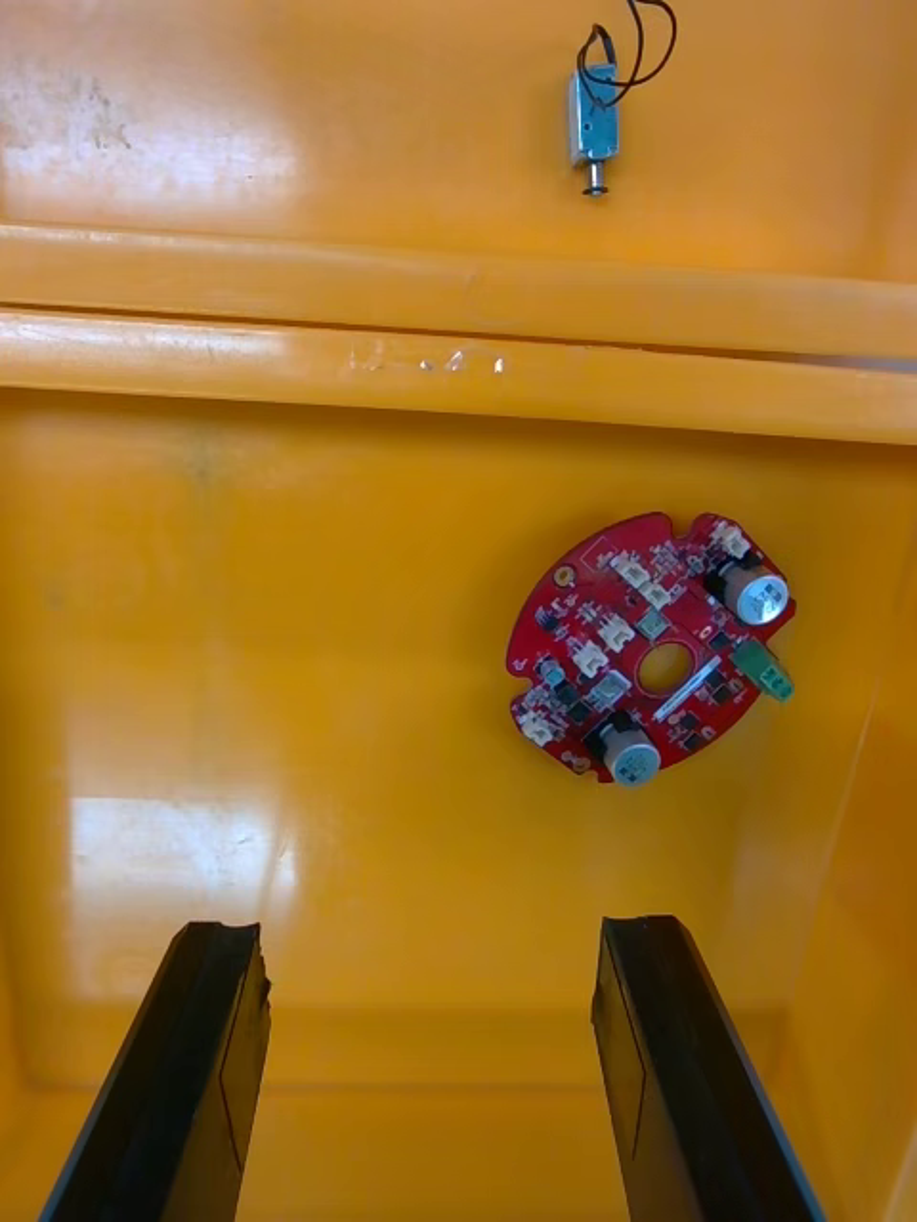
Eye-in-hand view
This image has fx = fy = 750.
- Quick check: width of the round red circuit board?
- about 9.1 cm
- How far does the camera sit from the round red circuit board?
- about 22.8 cm
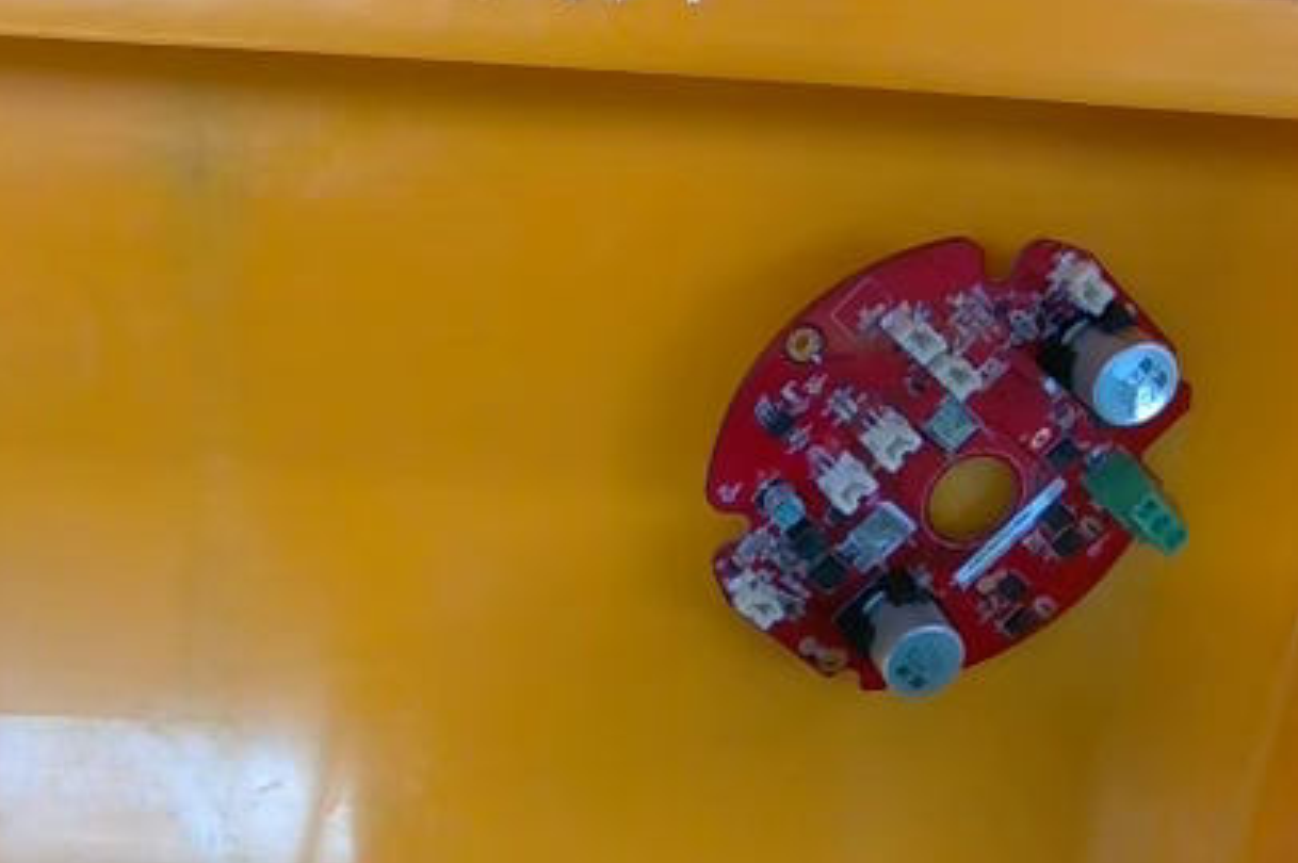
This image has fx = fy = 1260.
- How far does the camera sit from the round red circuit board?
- about 22.7 cm
